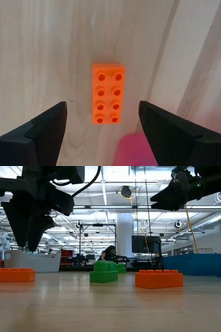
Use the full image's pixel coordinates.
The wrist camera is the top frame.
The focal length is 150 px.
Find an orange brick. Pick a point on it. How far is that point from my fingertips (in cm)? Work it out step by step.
Where the fingertips would meet: pixel (102, 110), depth ≈ 11.0 cm
Orange brick: pixel (108, 93), depth ≈ 14.8 cm
Ahead = object depth − fingertip depth = 14.8 − 11.0 = 3.8 cm
Right of the fingertips ≈ 0.9 cm
Down from the fingertips ≈ -1.0 cm
Straight-line distance = √(ahead² + right² + down²) = √(3.8² + 0.9² + (-1.0)²) = 4.0 cm
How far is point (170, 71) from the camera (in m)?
0.165
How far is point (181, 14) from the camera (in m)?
0.144
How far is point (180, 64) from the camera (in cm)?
16.3
